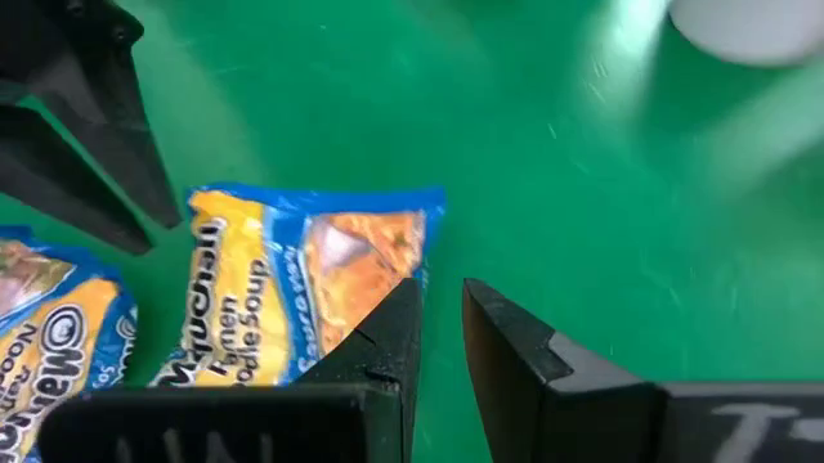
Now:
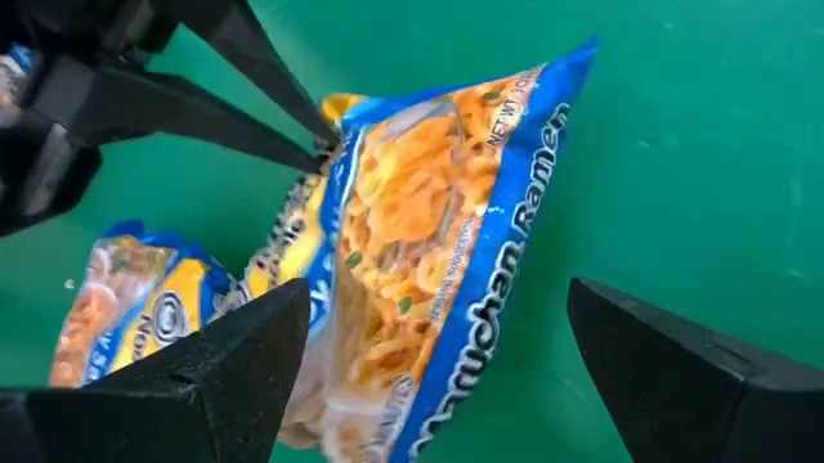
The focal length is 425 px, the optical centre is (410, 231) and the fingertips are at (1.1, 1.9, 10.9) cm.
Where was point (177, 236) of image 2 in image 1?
[81, 252]
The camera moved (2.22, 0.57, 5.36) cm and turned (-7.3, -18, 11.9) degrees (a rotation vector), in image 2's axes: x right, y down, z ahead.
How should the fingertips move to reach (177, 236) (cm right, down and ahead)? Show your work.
Match in image 1: (81, 252)
Lens distortion: small
Corrected for the turn = (81, 252) rotated by (7.3, 18, -11.9) degrees = (262, 243)
Parallax in x = 262 − 177 = 85 px
Pixels from centre = 262 − 410 = -148 px
Depth = (focal length × move right − pixels from centre × move ahead) ÷ parallax = (425 × 2.22 − (-148) × 5.36) ÷ 85 = (943.5 − (-793.28)) ÷ 85 = 1736.78 ÷ 85 = 20.4 cm
Right of the camera ≈ -11.3 cm
Down from the camera ≈ 0.2 cm
Offset = (right, down, depth) − fingertips = (-11.3, 0.2, 20.4) − (1.1, 1.9, 10.9) = (-12.4, -1.7, 9.5) cm
Between the fingers? no
